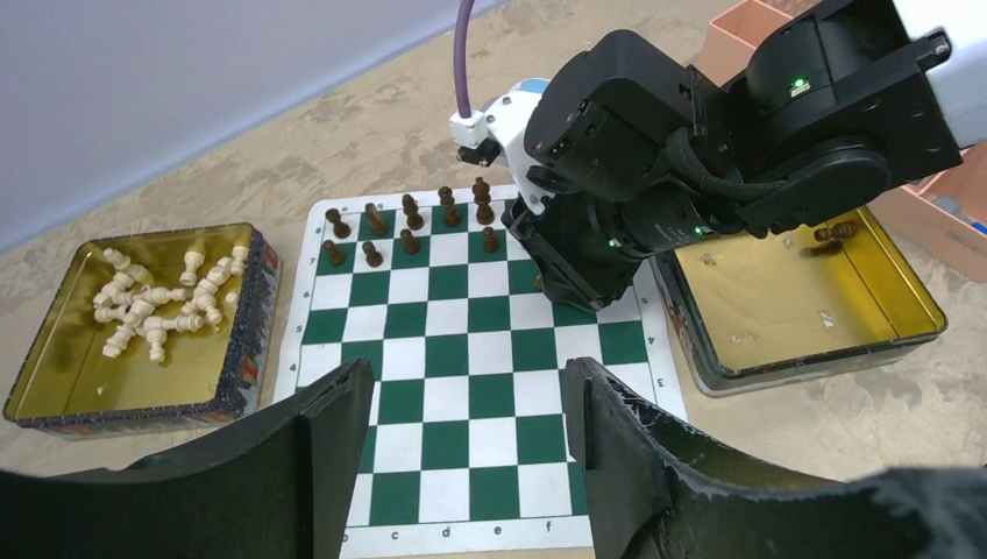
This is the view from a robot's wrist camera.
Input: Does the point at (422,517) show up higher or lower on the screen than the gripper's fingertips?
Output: Lower
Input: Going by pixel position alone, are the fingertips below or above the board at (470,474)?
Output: Above
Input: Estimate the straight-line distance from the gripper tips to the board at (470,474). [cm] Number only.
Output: 25.6
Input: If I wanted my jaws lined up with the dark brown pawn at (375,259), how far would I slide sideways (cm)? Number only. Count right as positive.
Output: -11.1
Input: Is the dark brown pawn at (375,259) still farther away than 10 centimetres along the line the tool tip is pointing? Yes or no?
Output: Yes
